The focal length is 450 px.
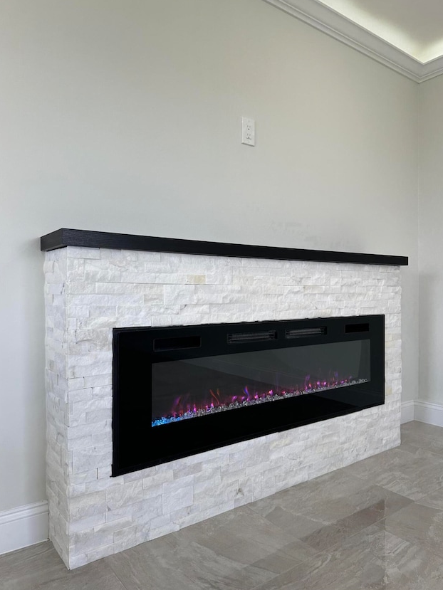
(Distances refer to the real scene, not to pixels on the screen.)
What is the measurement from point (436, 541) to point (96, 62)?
7.62 feet

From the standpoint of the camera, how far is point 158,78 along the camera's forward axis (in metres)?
2.05

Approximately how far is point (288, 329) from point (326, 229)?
85 centimetres

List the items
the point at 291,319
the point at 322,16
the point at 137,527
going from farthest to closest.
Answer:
the point at 322,16 > the point at 291,319 > the point at 137,527

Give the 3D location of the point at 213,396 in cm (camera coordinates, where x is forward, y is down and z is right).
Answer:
(197, 44, -4)

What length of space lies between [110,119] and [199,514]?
5.53ft

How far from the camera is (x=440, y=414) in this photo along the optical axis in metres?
3.20

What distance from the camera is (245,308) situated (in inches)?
79.7

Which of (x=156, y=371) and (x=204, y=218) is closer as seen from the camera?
(x=156, y=371)

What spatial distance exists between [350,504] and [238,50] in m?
2.27

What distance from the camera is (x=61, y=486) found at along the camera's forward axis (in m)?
1.62

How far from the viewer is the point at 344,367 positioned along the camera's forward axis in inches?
98.0

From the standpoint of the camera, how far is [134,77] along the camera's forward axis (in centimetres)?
197

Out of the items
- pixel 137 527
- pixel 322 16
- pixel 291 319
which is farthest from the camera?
pixel 322 16

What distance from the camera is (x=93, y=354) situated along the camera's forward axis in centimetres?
161

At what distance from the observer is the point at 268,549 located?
5.45ft

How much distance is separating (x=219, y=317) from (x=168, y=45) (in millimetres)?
1275

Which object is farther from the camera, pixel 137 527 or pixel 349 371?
pixel 349 371

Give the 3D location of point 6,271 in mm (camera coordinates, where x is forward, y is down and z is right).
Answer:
(1686, -88, -804)

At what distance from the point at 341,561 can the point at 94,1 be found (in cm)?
236

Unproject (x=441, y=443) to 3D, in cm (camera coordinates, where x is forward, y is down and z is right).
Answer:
(283, 92, 137)

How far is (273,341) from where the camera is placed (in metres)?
2.13
